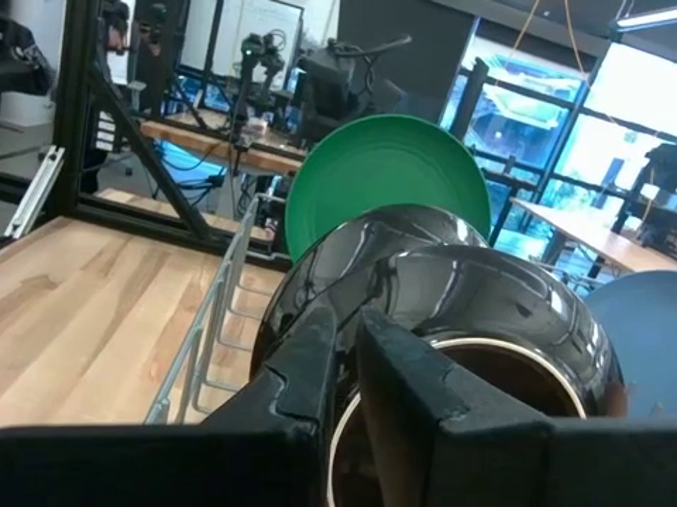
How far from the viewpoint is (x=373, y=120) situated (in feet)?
1.786

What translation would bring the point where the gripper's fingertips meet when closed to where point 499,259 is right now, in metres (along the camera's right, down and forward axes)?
(0.078, -0.015, 0.130)

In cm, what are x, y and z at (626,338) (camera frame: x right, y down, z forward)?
(31.2, 9.2, 50.9)

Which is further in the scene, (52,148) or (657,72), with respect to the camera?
(657,72)

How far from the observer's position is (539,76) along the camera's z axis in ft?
14.975

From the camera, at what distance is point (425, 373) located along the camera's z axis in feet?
0.239

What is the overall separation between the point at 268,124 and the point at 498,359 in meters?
2.368

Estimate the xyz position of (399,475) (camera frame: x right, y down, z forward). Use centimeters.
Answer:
(1.0, 3.6, 7.5)

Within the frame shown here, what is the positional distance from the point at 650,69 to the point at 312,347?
216.23 inches

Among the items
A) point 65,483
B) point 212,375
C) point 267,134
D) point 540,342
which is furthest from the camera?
point 267,134

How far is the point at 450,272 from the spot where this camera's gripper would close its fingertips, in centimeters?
13.4

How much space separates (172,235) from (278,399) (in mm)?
704

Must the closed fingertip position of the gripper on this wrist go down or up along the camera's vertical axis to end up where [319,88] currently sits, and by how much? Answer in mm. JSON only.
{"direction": "up", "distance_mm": 238}

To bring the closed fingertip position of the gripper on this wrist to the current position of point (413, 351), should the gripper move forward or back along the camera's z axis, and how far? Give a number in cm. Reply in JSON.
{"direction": "back", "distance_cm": 2.9}

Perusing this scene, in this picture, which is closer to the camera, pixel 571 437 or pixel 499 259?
pixel 571 437

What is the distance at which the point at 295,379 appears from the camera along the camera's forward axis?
0.228 ft

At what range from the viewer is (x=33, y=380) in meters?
0.378

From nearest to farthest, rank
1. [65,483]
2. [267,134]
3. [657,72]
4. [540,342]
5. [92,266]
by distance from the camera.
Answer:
[65,483] < [540,342] < [92,266] < [267,134] < [657,72]

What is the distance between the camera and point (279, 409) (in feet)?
0.201

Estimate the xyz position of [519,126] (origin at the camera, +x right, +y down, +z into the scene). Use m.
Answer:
(1.793, -1.267, 4.613)

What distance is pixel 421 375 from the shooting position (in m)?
0.072

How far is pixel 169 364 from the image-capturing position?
455 millimetres

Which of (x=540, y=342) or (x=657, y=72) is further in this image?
(x=657, y=72)

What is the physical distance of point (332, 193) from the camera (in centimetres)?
56.1

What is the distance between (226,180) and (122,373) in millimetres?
1697

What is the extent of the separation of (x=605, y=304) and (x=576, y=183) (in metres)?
4.575

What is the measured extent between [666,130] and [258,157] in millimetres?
4347
